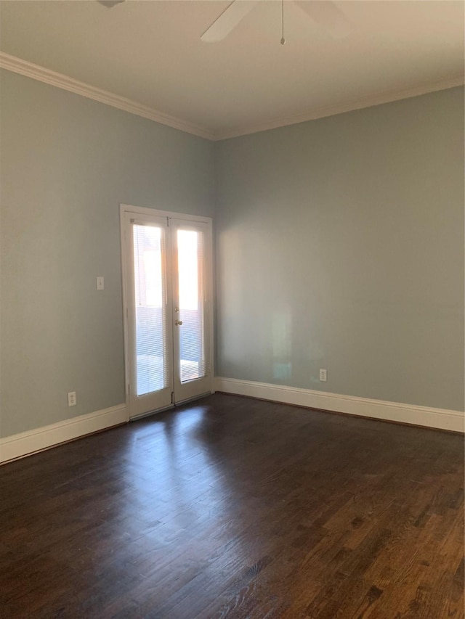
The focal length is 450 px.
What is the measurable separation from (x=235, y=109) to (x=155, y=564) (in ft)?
12.8

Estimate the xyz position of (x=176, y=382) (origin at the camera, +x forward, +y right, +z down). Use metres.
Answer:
(4.79, -0.60, 0.78)

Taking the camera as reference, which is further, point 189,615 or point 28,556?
point 28,556

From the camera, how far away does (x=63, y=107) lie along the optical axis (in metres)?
3.68

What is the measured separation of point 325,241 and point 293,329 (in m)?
0.97

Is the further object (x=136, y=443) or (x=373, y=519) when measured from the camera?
(x=136, y=443)

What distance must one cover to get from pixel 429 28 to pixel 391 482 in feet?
9.98

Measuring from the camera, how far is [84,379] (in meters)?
3.92

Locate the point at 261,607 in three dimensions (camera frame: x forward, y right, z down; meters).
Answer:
(1.89, 0.12, 1.26)

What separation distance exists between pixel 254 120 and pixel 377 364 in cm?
281

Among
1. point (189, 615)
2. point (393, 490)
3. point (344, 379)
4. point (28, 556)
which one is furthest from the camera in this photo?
point (344, 379)

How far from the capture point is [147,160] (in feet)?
14.4

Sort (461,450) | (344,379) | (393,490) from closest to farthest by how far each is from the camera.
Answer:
(393,490)
(461,450)
(344,379)

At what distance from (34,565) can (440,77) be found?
14.6 feet

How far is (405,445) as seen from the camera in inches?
143

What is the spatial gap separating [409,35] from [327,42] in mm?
555

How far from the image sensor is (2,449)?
11.0 feet

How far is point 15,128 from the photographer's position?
3367 millimetres

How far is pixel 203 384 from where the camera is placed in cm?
518

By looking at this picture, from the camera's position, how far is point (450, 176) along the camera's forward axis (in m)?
3.81

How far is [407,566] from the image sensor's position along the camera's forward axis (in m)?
2.15

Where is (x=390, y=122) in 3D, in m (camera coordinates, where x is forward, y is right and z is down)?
(4.06, 1.43, -1.70)

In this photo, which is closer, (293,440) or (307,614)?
(307,614)
